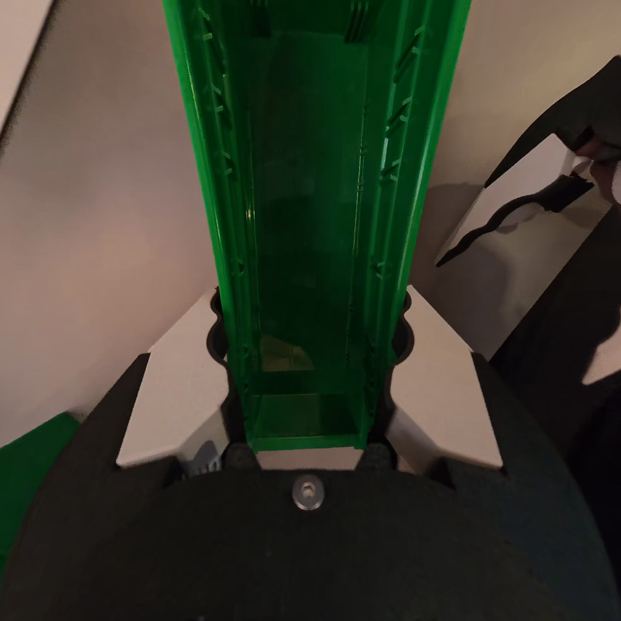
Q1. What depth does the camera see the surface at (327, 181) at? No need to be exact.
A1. 17 cm

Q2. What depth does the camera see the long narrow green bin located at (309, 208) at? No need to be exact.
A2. 18 cm

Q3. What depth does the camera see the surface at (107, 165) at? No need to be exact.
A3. 20 cm

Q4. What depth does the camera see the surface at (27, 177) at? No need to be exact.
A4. 20 cm

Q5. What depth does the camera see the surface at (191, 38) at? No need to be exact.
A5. 9 cm

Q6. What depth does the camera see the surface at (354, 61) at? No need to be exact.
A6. 16 cm

